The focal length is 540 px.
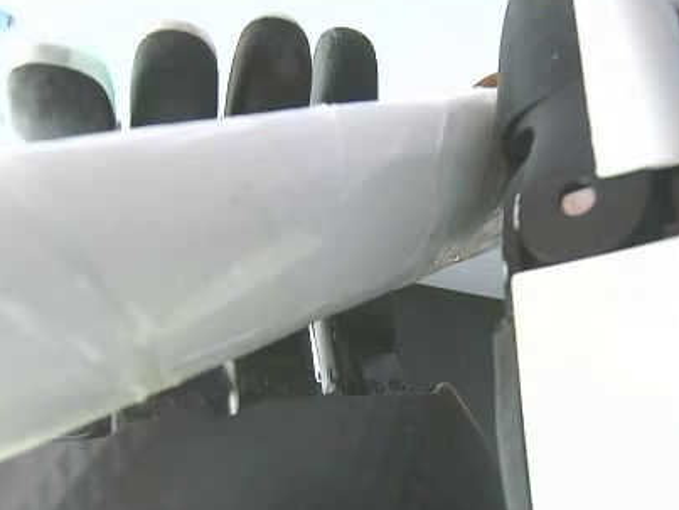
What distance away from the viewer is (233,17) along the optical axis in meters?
0.248

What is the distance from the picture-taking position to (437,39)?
0.770ft

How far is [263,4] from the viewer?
9.27 inches

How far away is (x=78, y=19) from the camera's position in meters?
0.264

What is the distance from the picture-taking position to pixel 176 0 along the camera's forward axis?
0.792 ft
